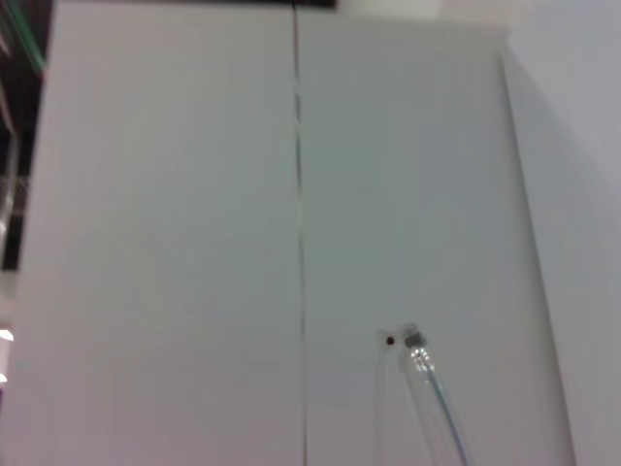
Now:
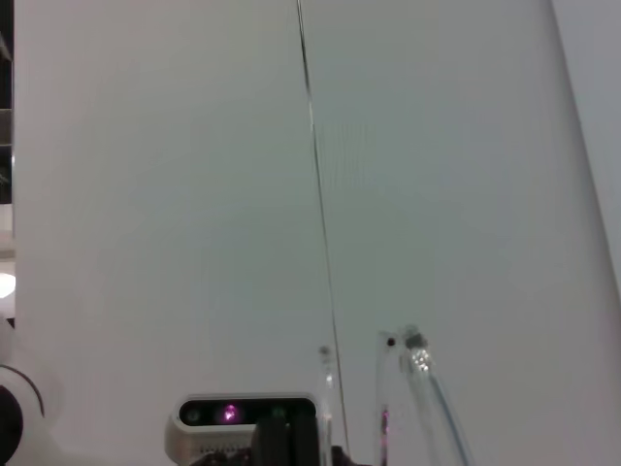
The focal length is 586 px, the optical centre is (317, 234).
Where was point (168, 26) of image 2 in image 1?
[176, 145]
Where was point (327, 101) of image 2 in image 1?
[313, 226]
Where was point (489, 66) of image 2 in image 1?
[460, 209]
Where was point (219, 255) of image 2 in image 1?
[197, 361]
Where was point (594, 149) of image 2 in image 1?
[549, 294]
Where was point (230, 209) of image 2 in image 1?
[212, 317]
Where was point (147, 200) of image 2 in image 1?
[135, 302]
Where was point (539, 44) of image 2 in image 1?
[505, 194]
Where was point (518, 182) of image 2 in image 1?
[480, 317]
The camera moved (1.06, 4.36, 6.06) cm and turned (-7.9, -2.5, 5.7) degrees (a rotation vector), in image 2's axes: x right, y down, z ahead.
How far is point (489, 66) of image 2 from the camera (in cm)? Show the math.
Same point in image 1: (460, 209)
Lens distortion: small
Corrected for the turn = (460, 209) rotated by (7.9, 2.5, -5.7) degrees = (483, 110)
Parallax in y = 110 - 66 = 44 px
Pixels from centre = 110 - 234 = -124 px
Depth = (focal length * move down - pixels from centre * move ahead) / parallax = (586 * 4.36 - (-124) * 6.06) / 44 = (2554.96 - (-751.44)) / 44 = 3306.4 / 44 = 75.1 cm
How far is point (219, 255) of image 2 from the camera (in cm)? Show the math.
Same point in image 1: (197, 361)
Lens distortion: small
Corrected for the turn = (197, 361) rotated by (7.9, 2.5, -5.7) degrees = (234, 287)
Parallax in y = 287 - 255 = 32 px
Pixels from centre = 287 - 234 = 53 px
Depth = (focal length * move down - pixels from centre * move ahead) / parallax = (586 * 4.36 - 53 * 6.06) / 32 = (2554.96 - 321.18) / 32 = 2233.78 / 32 = 69.8 cm
